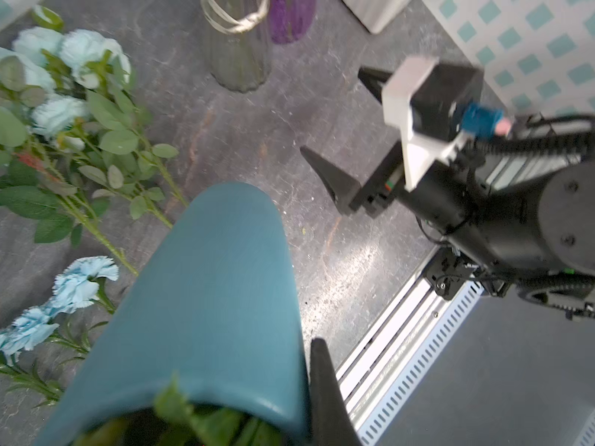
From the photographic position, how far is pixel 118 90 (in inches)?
12.08

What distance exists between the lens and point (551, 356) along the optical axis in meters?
0.507

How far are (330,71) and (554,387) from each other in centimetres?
71.1

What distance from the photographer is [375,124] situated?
45.4cm

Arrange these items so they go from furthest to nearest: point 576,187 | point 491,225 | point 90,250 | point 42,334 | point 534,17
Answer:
point 534,17 → point 90,250 → point 42,334 → point 491,225 → point 576,187

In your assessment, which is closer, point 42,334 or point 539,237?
point 539,237

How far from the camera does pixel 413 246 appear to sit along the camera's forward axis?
46.0 cm

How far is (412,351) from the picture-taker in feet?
1.483

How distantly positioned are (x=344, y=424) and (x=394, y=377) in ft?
1.525

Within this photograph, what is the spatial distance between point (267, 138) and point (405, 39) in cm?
32.6

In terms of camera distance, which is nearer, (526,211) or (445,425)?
(526,211)

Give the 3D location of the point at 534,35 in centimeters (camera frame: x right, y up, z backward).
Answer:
(42.2, 31.4, -44.6)

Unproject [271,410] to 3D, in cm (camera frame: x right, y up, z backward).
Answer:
(-0.6, -3.8, -5.5)

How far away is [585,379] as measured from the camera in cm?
52.1

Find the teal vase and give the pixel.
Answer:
(208, 289)

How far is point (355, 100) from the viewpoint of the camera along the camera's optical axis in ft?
1.469

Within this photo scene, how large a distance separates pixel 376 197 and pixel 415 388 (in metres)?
0.402

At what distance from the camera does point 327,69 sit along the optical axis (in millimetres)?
439
